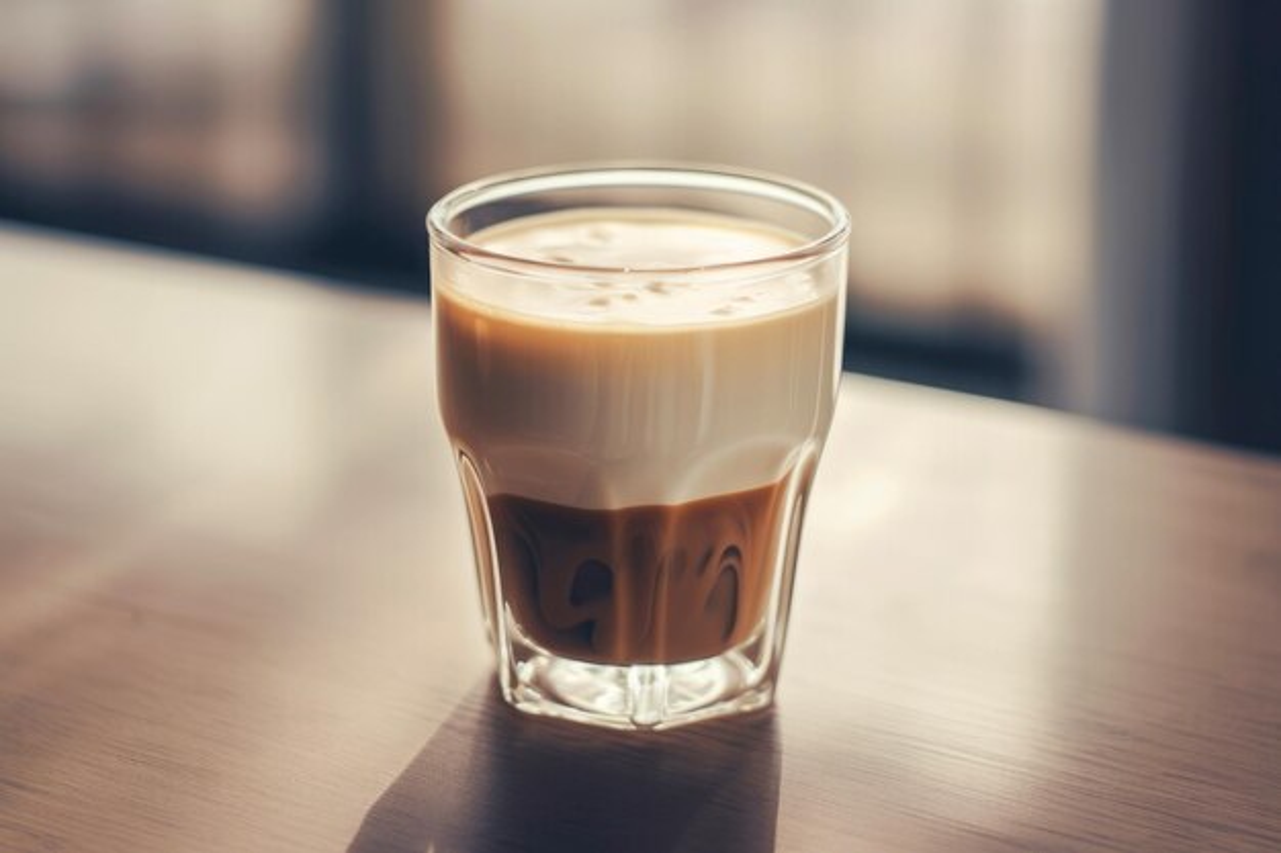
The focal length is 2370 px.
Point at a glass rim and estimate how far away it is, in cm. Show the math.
Location: (637, 181)
Opposite edges: (428, 213), (846, 213)
Span in the image = 846 - 428 = 418 px
Actual span ≈ 7.9 cm
Distance from the camera = focal length × actual span / span in the image = 2370 × 7.9 / 418 = 44.8 cm
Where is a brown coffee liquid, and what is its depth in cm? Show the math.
Location: (639, 573)
Opposite edges: (502, 579), (772, 569)
Span in the image = √((772 - 502)² + (579 - 569)²) = 270 px
Actual span ≈ 4.8 cm
Distance from the camera = focal length × actual span / span in the image = 2370 × 4.8 / 270 = 42.1 cm
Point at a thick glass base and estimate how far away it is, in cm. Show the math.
Location: (635, 686)
Opposite edges: (500, 682), (772, 690)
Span in the image = √((772 - 500)² + (690 - 682)²) = 272 px
Actual span ≈ 4.9 cm
Distance from the camera = focal length × actual span / span in the image = 2370 × 4.9 / 272 = 42.7 cm
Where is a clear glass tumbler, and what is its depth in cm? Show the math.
Location: (637, 426)
Opposite edges: (637, 164), (637, 725)
Span in the image = 725 - 164 = 561 px
Actual span ≈ 9.9 cm
Distance from the camera = focal length × actual span / span in the image = 2370 × 9.9 / 561 = 41.8 cm
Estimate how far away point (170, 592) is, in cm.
46.8
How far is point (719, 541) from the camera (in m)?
0.42
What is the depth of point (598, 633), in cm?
42.3
